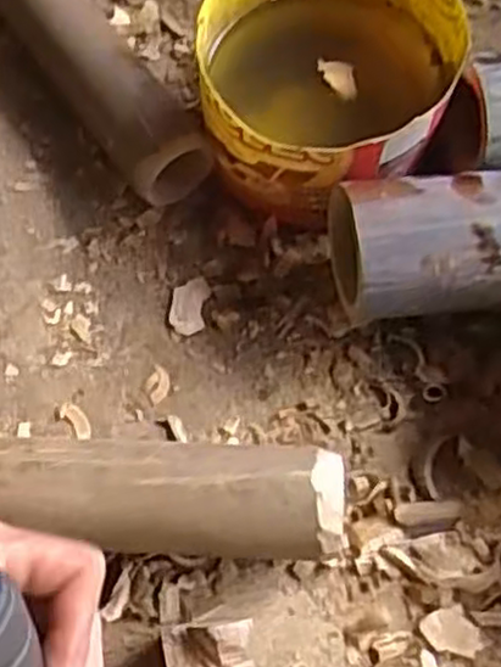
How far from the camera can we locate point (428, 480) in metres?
0.493

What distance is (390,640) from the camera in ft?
1.535

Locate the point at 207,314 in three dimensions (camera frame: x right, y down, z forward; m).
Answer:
(-0.026, -0.011, 0.528)

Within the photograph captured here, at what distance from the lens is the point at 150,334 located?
523 mm

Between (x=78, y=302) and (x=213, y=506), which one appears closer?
(x=213, y=506)

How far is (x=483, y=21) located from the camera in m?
0.606

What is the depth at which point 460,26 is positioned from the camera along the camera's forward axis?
1.642 feet

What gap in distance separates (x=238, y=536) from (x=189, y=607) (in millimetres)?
70

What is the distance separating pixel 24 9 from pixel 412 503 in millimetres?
397

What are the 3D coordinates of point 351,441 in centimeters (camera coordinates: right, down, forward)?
(5.6, 6.0, 50.5)

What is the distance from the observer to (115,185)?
54.8 centimetres

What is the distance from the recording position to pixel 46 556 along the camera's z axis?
28.1 centimetres

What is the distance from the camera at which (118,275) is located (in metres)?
0.535

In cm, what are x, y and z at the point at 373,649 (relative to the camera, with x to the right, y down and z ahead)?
(6.2, 16.1, 46.8)

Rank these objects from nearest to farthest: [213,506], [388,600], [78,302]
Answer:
[213,506], [388,600], [78,302]

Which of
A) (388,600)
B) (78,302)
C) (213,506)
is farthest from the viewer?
(78,302)

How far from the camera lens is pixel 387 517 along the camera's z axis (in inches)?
19.10

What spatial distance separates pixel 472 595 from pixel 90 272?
0.279 metres

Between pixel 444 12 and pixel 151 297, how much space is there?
23.5 cm

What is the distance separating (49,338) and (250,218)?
14.5 centimetres

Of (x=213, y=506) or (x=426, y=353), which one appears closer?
(x=213, y=506)
